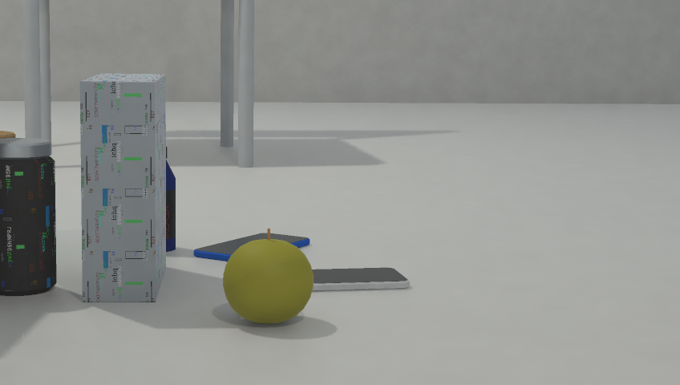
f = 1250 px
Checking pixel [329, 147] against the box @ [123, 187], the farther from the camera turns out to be pixel [329, 147].
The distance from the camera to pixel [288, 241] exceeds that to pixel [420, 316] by 13.3 inches.
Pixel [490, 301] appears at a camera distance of 47.8 inches.
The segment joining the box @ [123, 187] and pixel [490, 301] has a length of 14.5 inches.
